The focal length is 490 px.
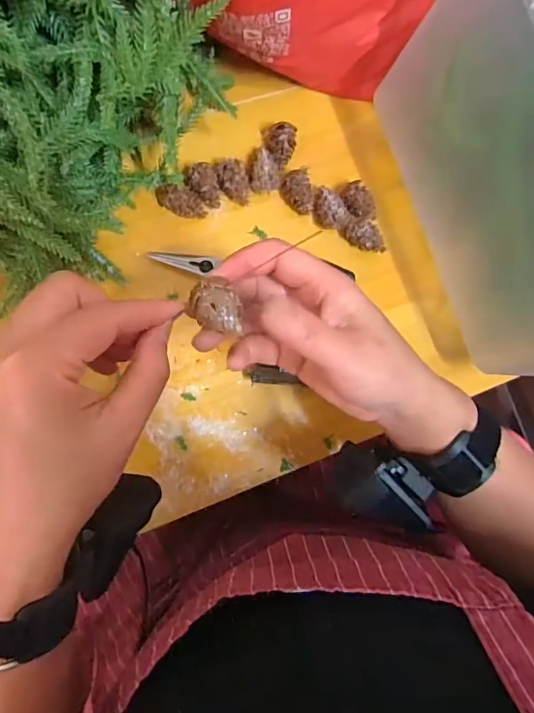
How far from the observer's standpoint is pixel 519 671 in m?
0.20

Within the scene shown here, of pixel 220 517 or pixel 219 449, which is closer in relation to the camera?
pixel 219 449

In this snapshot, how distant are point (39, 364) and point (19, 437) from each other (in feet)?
0.10

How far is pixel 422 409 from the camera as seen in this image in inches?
10.26

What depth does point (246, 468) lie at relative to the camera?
0.39 metres

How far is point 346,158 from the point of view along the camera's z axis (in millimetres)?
421

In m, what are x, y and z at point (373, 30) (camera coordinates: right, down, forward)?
(0.076, -0.231, 0.348)

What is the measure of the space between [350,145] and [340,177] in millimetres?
38

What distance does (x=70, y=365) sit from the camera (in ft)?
0.60

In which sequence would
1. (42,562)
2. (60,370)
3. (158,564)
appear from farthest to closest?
(158,564) → (42,562) → (60,370)

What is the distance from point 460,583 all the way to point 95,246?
328mm

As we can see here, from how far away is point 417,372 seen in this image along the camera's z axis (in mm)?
254

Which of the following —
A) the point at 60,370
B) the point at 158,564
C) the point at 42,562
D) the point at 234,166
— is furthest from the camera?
the point at 158,564

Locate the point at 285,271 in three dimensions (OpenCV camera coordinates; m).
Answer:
(0.009, -0.044, 0.252)

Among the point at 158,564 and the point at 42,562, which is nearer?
the point at 42,562

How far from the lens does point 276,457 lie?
15.52 inches

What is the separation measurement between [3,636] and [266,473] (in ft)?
0.71

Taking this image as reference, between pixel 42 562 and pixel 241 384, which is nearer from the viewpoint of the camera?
pixel 42 562

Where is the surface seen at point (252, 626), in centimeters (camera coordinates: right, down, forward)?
(-1.0, 18.6, 33.8)

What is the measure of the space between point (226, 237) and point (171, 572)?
0.944ft

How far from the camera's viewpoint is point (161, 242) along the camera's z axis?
0.39 m

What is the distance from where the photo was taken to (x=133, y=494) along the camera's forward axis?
27.0 centimetres

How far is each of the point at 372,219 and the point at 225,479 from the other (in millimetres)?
242
